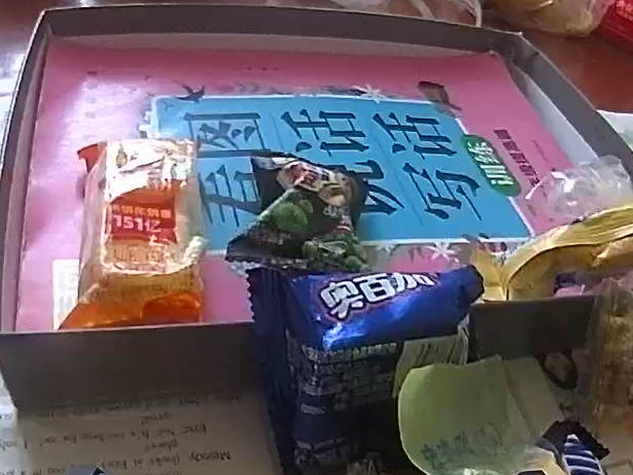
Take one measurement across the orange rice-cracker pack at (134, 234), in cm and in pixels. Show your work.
Real size ≈ 4.3 cm
Endpoints: (82, 232), (203, 238)
Apparent size = sqrt((203 - 82)^2 + (238 - 232)^2) = 121 px
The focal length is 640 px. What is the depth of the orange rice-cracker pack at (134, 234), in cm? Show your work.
Distance from the camera = focal length * real size / apparent size = 640 * 4.3 / 121 = 22.7 cm
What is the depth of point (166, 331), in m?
0.178
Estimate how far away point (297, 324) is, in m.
0.170
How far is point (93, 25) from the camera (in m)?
0.313
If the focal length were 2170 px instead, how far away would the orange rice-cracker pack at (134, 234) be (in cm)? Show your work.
Distance from the camera = focal length * real size / apparent size = 2170 * 4.3 / 121 = 77.1 cm
